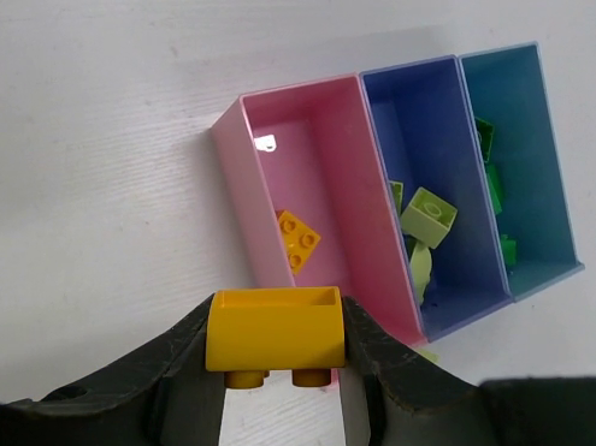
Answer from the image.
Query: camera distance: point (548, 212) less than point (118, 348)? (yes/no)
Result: no
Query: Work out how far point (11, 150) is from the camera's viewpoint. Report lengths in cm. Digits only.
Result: 26.7
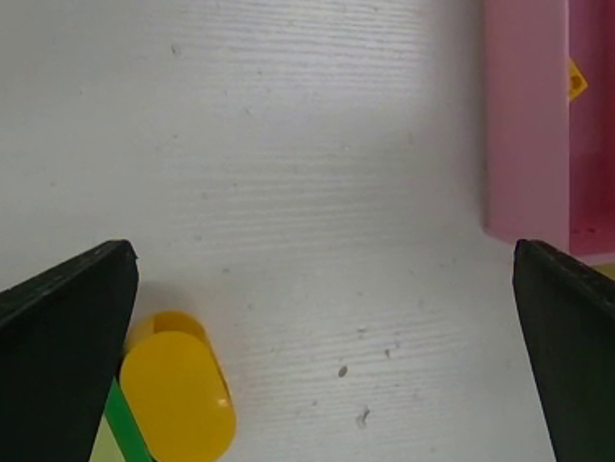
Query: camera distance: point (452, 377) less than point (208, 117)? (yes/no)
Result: no
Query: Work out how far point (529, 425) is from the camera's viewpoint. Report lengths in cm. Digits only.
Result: 35.6
